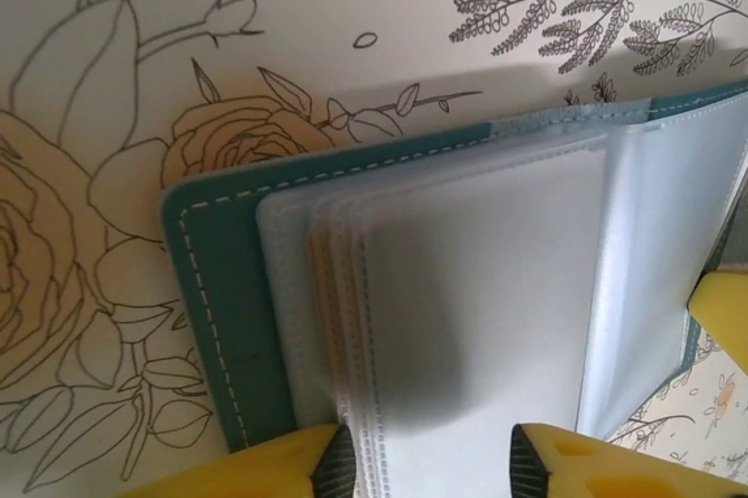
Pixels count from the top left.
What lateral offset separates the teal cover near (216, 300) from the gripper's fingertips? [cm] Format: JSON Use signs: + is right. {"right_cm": -3.2}
